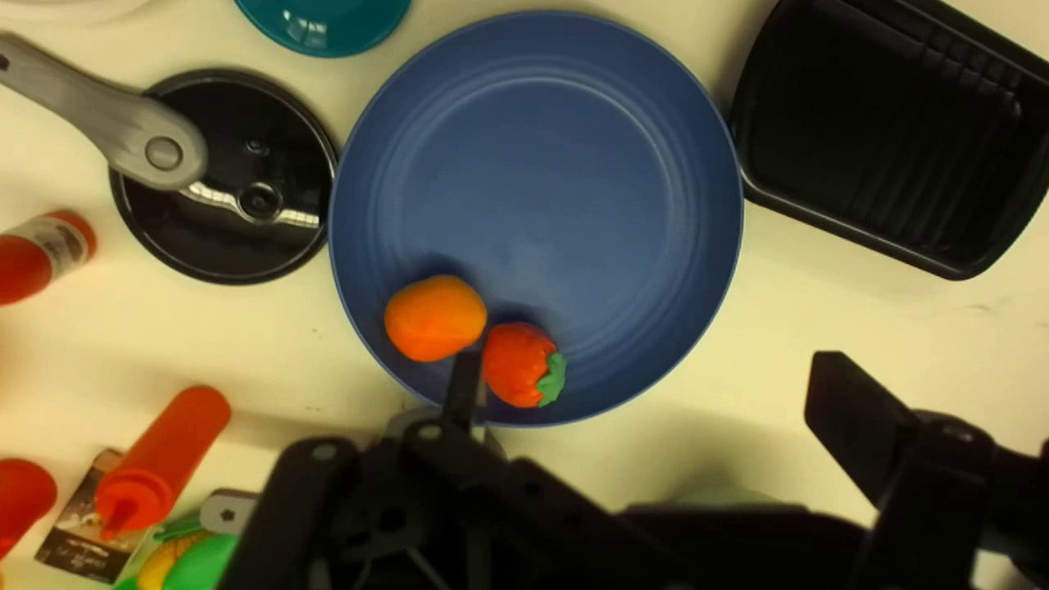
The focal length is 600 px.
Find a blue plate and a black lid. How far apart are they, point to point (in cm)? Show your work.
Blue plate: pixel (537, 179), depth ~ 37.6 cm
Black lid: pixel (231, 230), depth ~ 34.2 cm
Difference in the image plane ~ 17.8 cm
Depth difference = 37.6 - 34.2 = 3.4 cm
Total distance = sqrt(difference in the image plane**2 + depth difference**2) = sqrt(17.8**2 + 3.4**2) = 18.1 cm
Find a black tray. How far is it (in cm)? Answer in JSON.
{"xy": [890, 107], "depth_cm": 41.3}
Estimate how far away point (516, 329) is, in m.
0.370
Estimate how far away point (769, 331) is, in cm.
45.2
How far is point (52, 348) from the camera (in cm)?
34.9
